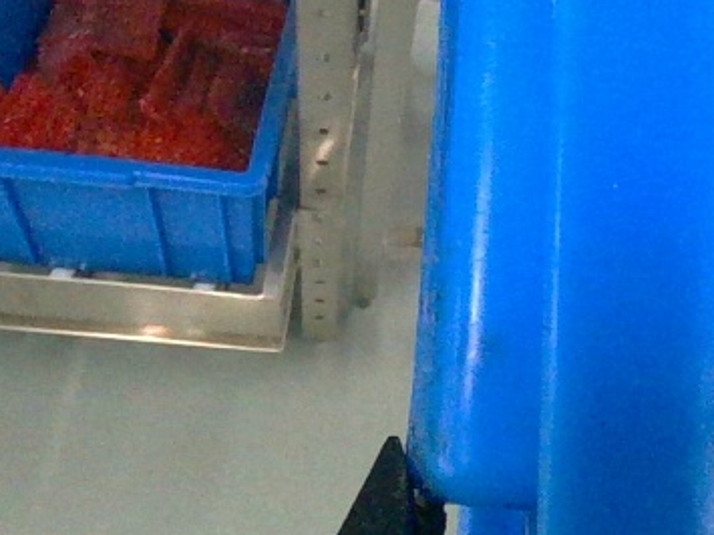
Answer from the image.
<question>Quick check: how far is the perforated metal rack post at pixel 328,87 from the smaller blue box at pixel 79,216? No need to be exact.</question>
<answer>0.27 m.</answer>
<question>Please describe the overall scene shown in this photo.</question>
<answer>A blue bin containing red, shiny packages rests on a metal rack at the upper left, beside an upright post with a row of holes. A smooth, bright blue surface fills the right side very close to the camera, with a dark pointed part near its lower edge. A plain greyish floor is visible beneath the rack.</answer>
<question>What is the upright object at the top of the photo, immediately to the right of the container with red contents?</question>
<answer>A metal post with holes</answer>
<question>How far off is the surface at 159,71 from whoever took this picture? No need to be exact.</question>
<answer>0.93 m.</answer>
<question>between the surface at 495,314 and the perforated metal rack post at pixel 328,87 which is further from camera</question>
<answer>The perforated metal rack post at pixel 328,87.</answer>
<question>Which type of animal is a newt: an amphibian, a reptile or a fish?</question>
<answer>An amphibian</answer>
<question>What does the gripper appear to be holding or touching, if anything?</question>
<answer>Apparently a smooth blue object</answer>
